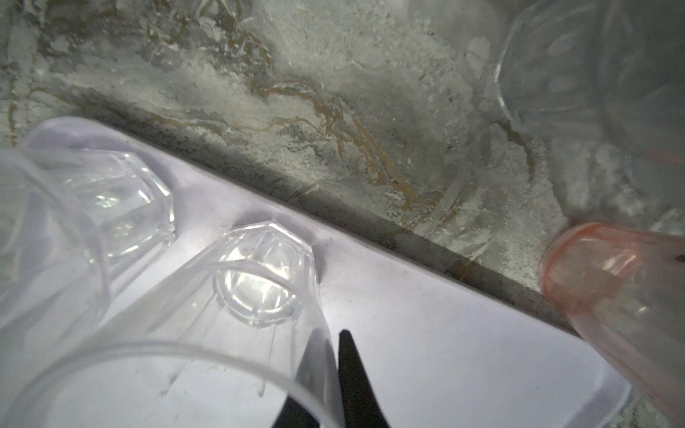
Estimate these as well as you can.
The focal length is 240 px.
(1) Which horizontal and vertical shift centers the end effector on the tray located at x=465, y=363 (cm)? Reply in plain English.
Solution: You'd go 9.0cm to the right and 7.4cm down.
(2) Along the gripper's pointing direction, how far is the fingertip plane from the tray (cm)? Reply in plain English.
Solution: That'd be 4.2cm.
